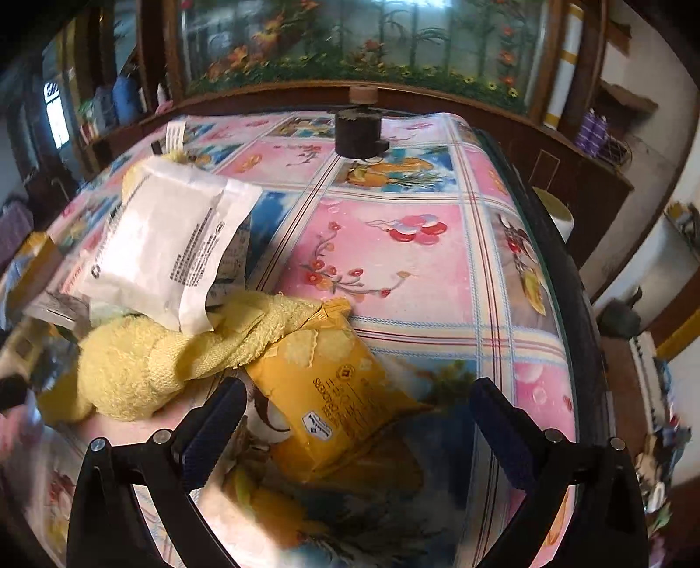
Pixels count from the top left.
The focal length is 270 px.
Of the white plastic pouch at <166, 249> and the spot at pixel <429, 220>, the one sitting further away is the spot at pixel <429, 220>.
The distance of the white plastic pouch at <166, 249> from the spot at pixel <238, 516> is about 13 centimeters.
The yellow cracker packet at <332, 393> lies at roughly 10 centimeters from the camera.
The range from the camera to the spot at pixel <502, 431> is 7 centimeters.
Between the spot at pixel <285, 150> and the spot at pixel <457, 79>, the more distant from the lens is the spot at pixel <457, 79>.
